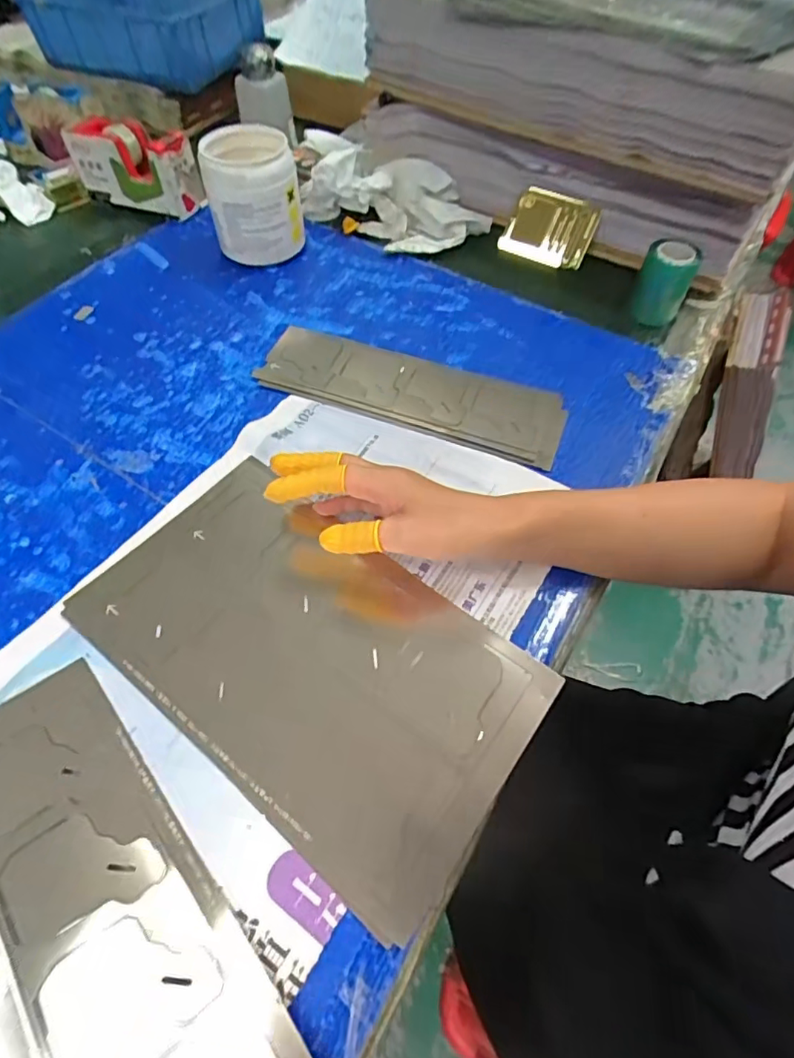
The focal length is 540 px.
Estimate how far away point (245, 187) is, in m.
0.545
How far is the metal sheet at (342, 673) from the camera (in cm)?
36.6
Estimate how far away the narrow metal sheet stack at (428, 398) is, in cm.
50.3
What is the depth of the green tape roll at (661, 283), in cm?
53.8
